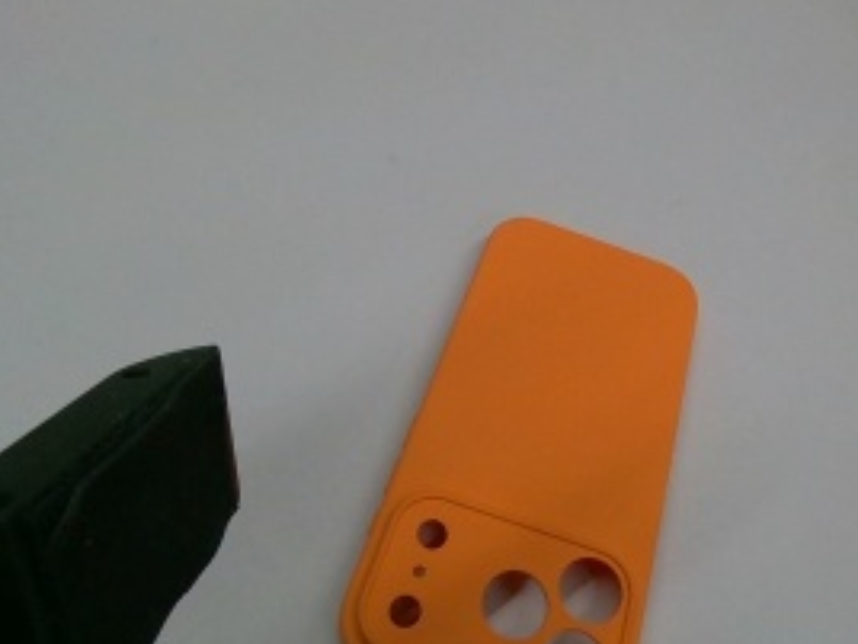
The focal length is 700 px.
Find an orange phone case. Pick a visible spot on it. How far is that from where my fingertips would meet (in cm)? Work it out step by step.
Where the fingertips would meet: at (581, 411), depth ≈ 11.2 cm
Orange phone case: at (555, 421), depth ≈ 20.2 cm
Forward = object depth - fingertip depth = 20.2 - 11.2 = 9.0 cm
Right of the fingertips ≈ 0.1 cm
Down from the fingertips ≈ 0.8 cm
Total distance = √(forward² + right² + down²) = √(9.0² + 0.1² + 0.8²) = 9.0 cm
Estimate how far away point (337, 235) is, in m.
0.234
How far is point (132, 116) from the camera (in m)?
0.242
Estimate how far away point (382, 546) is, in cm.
17.3
